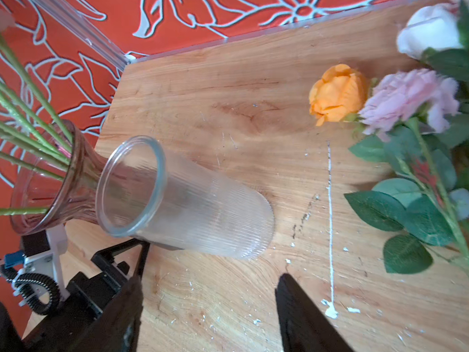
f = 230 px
Suppose the brown vase at (69, 194) was accidentally set down in the pink flower at (403, 91)'s spot. To return it, should it go right or left in this view?
left
For the brown vase at (69, 194) to have a larger x coordinate than the pink flower at (403, 91), which way must the x-axis increase across the image: right or left?
left
In top-left-origin pixel coordinates, is the y of the pink flower at (403, 91) minus the y of the brown vase at (69, 194) negative or positive?
negative
